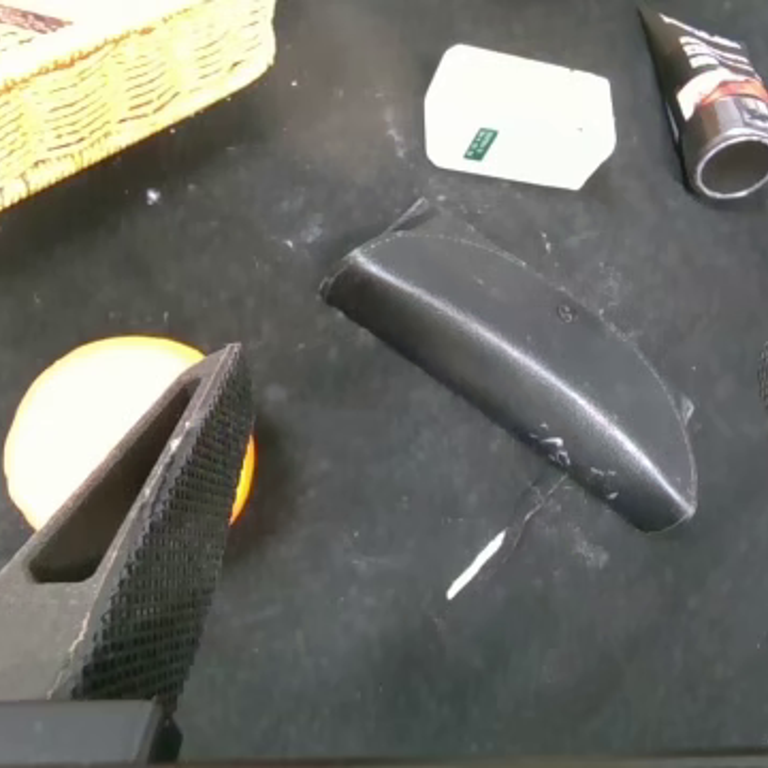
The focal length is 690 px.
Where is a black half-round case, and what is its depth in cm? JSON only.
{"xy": [515, 374], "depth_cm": 27.3}
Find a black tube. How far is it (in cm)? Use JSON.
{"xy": [717, 97], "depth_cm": 35.6}
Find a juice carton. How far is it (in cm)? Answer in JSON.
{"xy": [519, 118], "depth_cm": 30.1}
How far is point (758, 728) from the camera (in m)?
0.300
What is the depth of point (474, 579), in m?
0.277
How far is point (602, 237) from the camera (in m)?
0.351
